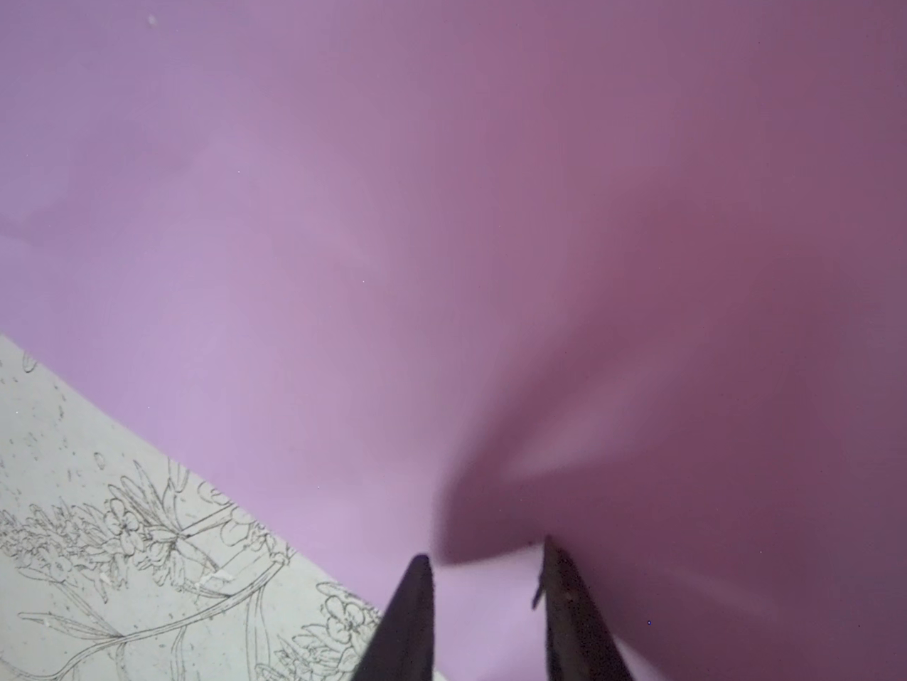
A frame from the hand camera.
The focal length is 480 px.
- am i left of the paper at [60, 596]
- no
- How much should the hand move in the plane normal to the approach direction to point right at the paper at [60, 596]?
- It's 190 mm to the left and 118 mm down.
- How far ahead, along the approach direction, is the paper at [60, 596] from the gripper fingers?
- That'd be 78 mm.
